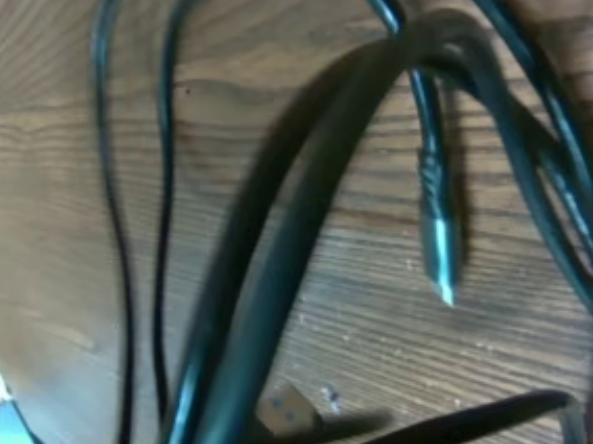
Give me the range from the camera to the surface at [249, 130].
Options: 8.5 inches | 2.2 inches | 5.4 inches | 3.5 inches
8.5 inches
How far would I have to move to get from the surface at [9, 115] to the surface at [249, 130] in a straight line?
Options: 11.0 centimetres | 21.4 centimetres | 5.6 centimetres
21.4 centimetres
